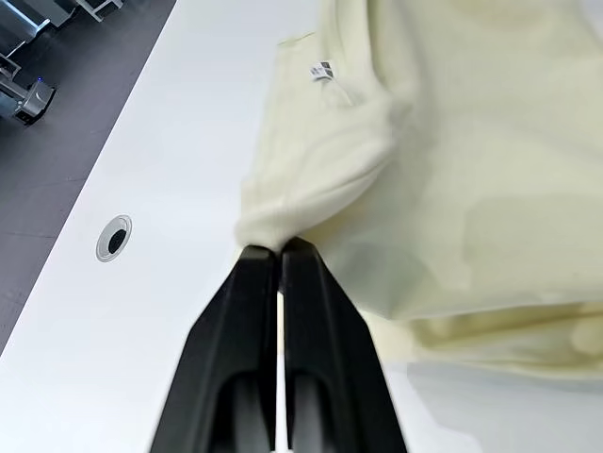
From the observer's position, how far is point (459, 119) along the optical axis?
0.18 meters

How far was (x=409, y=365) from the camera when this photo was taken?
14.6cm

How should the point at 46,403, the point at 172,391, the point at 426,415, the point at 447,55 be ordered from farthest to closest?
the point at 46,403 > the point at 447,55 > the point at 426,415 > the point at 172,391

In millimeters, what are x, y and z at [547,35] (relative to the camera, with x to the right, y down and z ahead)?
(159, -129, 178)

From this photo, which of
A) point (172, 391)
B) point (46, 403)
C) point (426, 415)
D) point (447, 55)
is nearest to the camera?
point (172, 391)

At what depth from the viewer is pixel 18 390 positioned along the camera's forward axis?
1.108ft

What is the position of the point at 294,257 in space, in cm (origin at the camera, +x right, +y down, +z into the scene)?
(-0.1, 0.5, 7.8)

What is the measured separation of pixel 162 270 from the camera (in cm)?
30.1

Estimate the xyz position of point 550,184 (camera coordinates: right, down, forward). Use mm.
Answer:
(124, -27, 141)

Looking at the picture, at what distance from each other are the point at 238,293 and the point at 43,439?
0.38 m

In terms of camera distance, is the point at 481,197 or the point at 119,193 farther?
the point at 119,193

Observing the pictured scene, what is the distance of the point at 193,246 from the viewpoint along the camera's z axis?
11.51 inches

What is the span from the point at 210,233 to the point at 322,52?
197mm

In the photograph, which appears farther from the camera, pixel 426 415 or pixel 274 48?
pixel 274 48

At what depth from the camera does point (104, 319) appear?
31.4 cm

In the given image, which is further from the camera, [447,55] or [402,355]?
[447,55]

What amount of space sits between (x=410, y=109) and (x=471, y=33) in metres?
0.08

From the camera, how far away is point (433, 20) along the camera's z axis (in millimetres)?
214

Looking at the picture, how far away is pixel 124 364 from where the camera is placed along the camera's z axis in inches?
10.59

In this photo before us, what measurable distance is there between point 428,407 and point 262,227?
0.13 metres

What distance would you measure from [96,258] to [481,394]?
0.43 m

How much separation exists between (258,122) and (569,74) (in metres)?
0.26

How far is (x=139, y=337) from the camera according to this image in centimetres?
27.5
